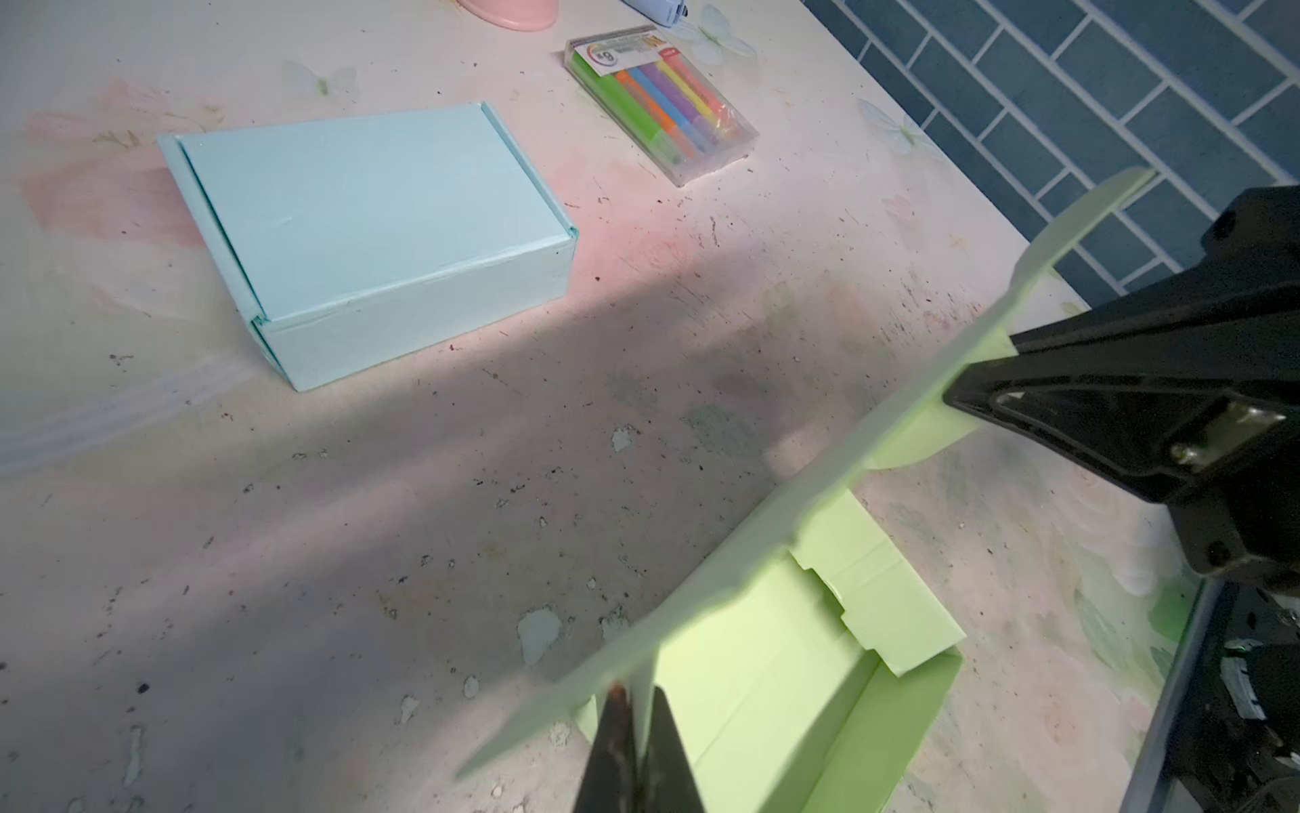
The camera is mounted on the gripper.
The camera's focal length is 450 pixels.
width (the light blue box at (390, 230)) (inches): 6
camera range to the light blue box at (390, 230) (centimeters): 21
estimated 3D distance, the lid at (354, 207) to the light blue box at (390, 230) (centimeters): 2
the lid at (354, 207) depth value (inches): 8
